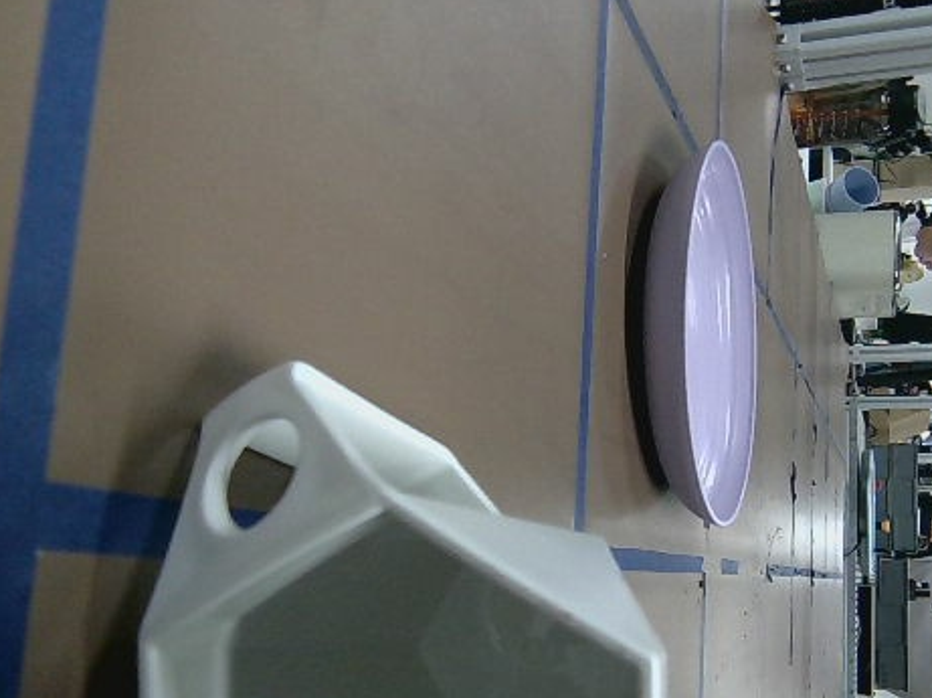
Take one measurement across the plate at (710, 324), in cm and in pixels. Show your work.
Physical size: about 17.0 cm
Edge pixels: (699, 154), (699, 516)
Size in the image = 516 - 154 = 362 px
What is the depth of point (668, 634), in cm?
48.9
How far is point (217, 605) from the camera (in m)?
0.146
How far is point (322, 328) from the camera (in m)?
0.198
